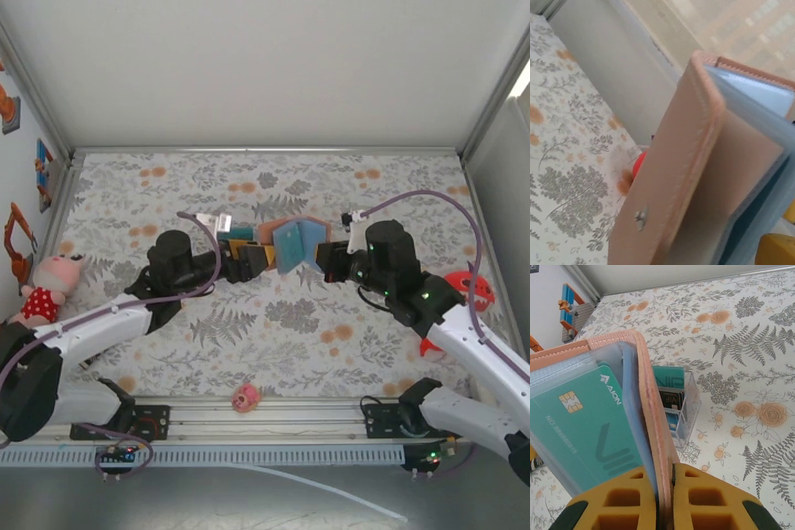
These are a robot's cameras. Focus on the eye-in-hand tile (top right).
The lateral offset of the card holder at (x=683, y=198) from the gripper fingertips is 1.6 centimetres to the right.
